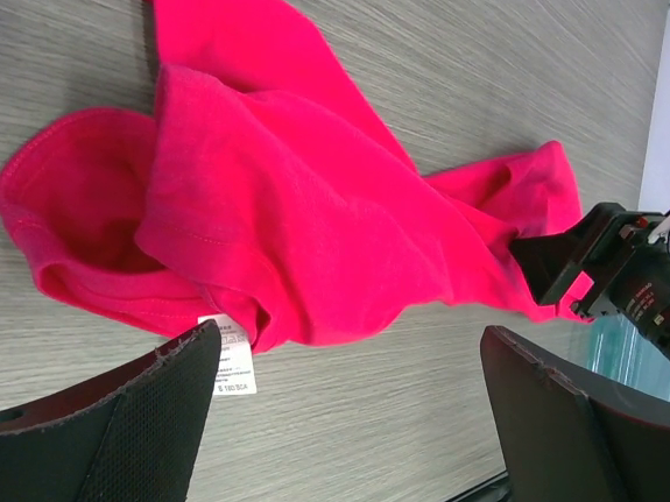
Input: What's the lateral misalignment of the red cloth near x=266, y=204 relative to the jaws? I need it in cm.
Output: Left 3.7 cm
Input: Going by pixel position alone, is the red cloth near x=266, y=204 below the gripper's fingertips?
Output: No
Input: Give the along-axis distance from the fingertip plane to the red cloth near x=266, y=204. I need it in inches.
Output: 2.5 in
